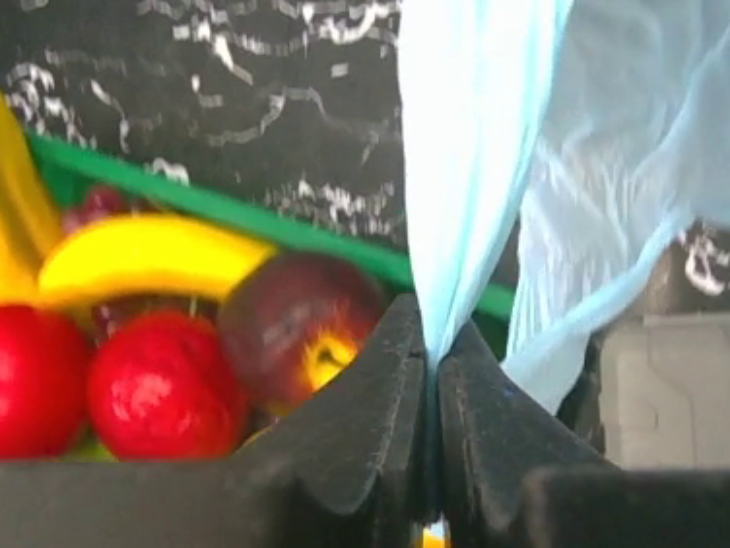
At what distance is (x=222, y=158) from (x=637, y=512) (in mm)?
472

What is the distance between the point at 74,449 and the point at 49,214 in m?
0.13

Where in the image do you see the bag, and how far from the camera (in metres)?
(461,138), 0.127 metres

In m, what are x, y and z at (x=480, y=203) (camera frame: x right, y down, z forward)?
(0.018, -0.011, 0.125)

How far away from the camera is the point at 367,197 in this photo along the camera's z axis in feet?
1.47

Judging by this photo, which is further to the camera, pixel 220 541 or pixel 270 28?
pixel 270 28

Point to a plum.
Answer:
(99, 331)

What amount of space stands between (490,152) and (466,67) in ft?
0.05

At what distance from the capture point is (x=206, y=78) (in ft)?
1.62

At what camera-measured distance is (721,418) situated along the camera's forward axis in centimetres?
32.5

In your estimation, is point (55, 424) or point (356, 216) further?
point (356, 216)

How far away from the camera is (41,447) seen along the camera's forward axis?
0.39 m

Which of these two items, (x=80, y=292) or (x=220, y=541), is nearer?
(x=220, y=541)

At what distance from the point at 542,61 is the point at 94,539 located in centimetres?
10.9

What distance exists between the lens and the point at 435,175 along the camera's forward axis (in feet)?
0.42

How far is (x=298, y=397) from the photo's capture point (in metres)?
0.35

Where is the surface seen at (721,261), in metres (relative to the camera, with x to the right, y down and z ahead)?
(0.162, -0.006, 0.367)

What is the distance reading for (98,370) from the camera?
386mm

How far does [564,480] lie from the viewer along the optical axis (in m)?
0.03
